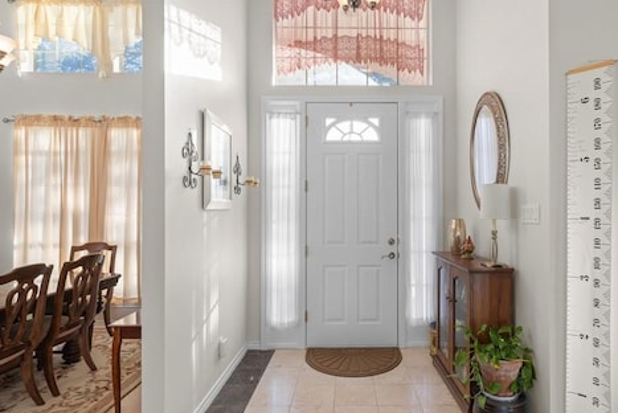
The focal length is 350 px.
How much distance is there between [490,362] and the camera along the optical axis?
192cm

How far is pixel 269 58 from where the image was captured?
3.72m

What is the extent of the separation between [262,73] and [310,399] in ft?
9.98

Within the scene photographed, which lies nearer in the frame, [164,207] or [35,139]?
[164,207]

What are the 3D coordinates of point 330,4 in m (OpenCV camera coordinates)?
(0.25, -2.13, 3.78)

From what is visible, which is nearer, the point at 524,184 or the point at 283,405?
the point at 524,184

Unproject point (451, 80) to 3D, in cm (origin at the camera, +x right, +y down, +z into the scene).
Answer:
(150, -131, 353)

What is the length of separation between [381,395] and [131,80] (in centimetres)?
494

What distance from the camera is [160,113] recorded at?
2006mm

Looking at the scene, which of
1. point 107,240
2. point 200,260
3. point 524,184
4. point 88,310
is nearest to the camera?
point 524,184

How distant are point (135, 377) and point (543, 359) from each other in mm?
3057

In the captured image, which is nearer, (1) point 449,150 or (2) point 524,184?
(2) point 524,184

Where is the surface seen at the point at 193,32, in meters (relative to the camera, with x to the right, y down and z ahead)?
(-0.72, -1.12, 2.40)

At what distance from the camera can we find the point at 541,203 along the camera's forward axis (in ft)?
6.25

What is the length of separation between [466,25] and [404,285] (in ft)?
8.48

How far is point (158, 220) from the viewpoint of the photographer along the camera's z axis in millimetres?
1995

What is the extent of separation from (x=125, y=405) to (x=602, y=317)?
3.14 metres

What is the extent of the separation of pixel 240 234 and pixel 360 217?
120cm

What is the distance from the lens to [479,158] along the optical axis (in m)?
2.85

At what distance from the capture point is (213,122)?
262cm

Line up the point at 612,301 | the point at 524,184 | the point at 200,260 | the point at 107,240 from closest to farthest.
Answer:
the point at 612,301 < the point at 524,184 < the point at 200,260 < the point at 107,240

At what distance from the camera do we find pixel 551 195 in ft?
5.98

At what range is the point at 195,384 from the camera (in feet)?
7.81
